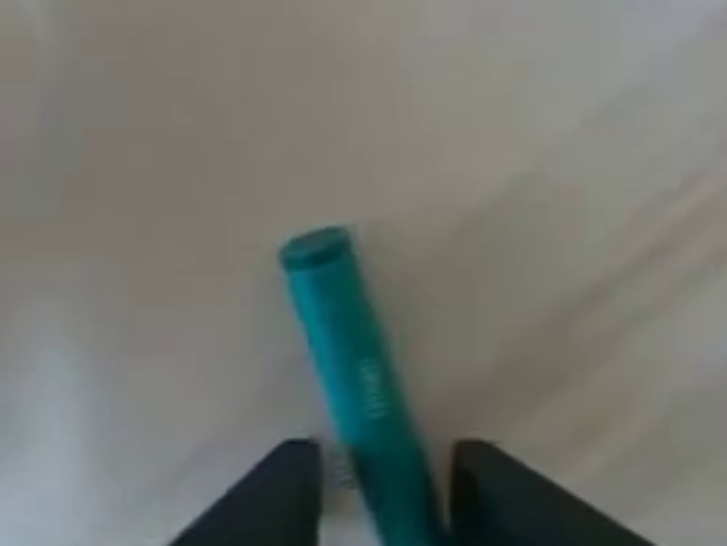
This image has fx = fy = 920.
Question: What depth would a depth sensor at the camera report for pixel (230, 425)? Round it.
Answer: approx. 10 cm

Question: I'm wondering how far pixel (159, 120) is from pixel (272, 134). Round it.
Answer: approx. 1 cm

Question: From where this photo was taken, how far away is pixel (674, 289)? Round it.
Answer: approx. 10 cm

